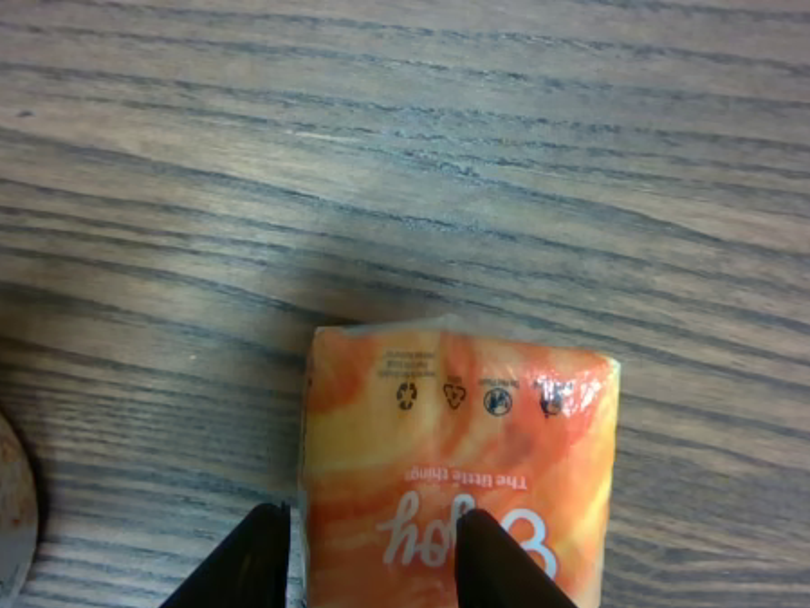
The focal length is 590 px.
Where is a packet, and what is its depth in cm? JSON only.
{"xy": [460, 423], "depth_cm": 9.1}
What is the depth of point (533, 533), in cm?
9.2
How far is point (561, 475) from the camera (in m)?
0.092
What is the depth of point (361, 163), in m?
0.118
